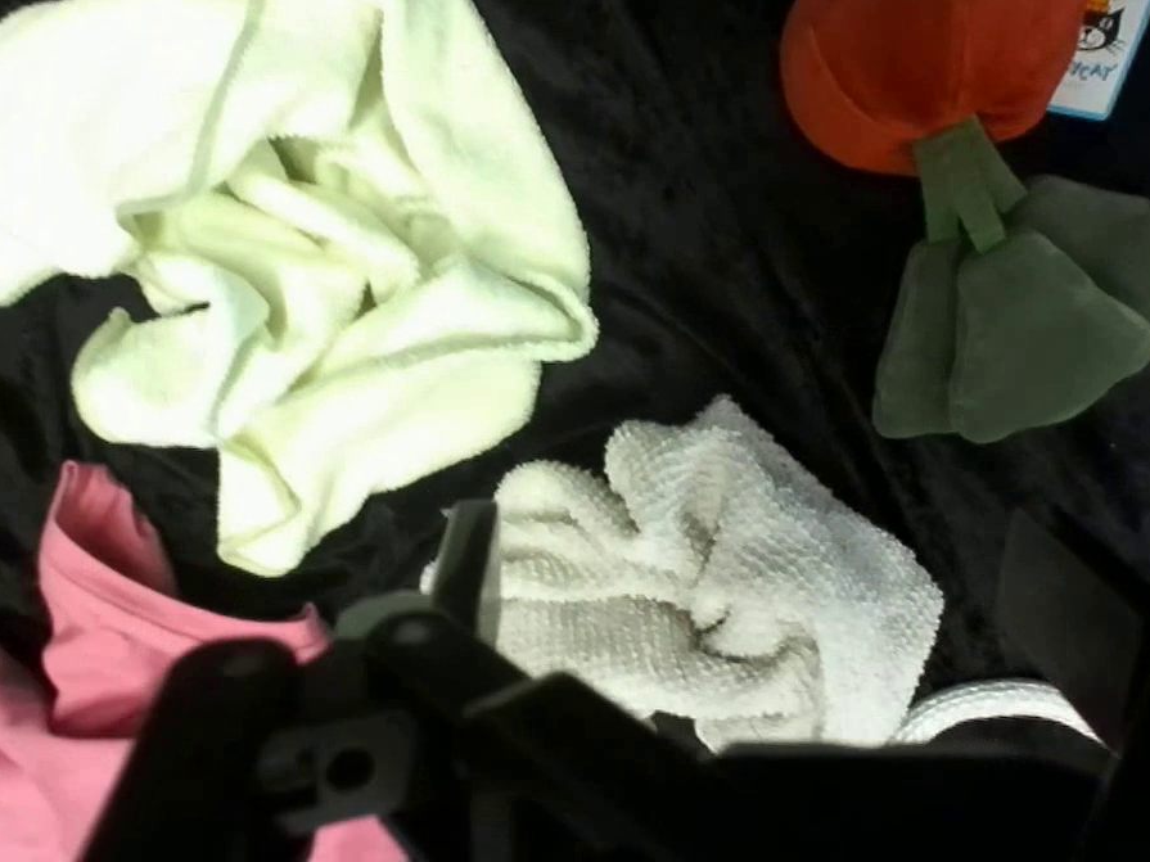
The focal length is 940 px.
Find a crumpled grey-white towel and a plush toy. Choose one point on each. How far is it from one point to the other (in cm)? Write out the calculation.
Crumpled grey-white towel: at (703, 580), depth ≈ 31.0 cm
Plush toy: at (939, 45), depth ≈ 25.2 cm
Gap in the image plane ≈ 16.3 cm
Depth gap = 31.0 - 25.2 = 5.8 cm
Straight-line distance = √(gap in the image plane² + depth gap²) = √(16.3² + 5.8²) = 17.3 cm
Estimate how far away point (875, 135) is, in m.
0.27
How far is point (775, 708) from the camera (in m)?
0.31
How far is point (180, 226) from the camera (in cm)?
31.0
